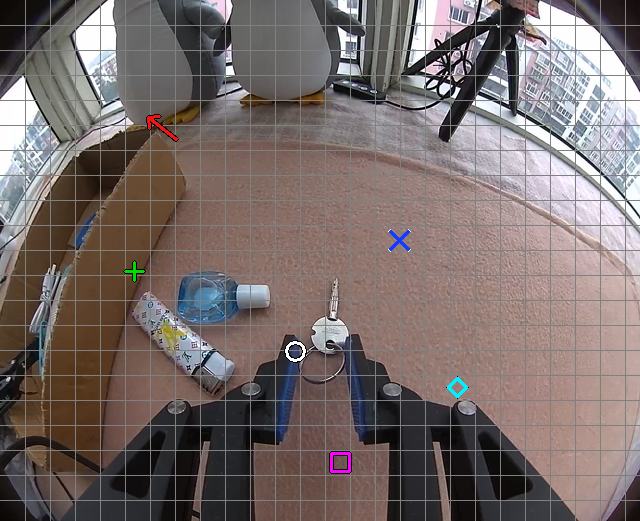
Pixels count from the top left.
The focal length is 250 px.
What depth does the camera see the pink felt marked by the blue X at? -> 6.2 in.
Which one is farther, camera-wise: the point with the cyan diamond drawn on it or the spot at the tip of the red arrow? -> The spot at the tip of the red arrow.
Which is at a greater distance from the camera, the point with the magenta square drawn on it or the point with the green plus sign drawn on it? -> The point with the green plus sign drawn on it.
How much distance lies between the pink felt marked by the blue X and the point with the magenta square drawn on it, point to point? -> 5.6 in.
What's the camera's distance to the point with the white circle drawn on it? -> 4.2 in.
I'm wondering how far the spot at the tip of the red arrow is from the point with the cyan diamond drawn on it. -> 17.6 in.
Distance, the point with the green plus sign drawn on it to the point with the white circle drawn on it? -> 5.2 in.
